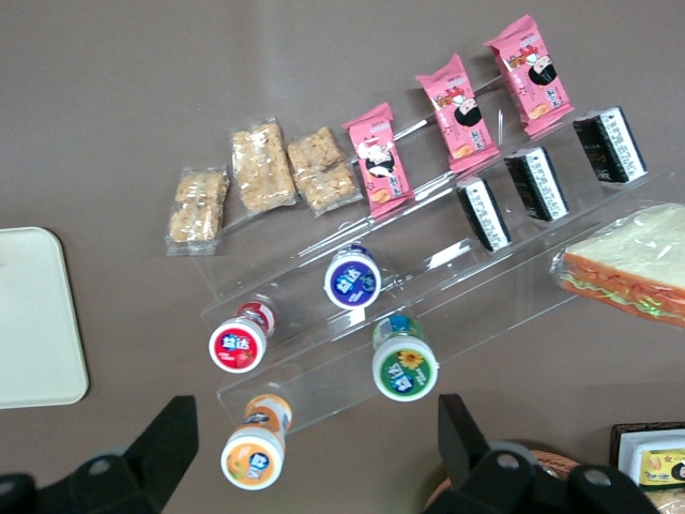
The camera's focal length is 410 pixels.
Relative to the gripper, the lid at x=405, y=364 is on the right.
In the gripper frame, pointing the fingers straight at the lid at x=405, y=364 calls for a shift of 58 mm to the right and 61 mm down.
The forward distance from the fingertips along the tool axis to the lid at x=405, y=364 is 187 mm.
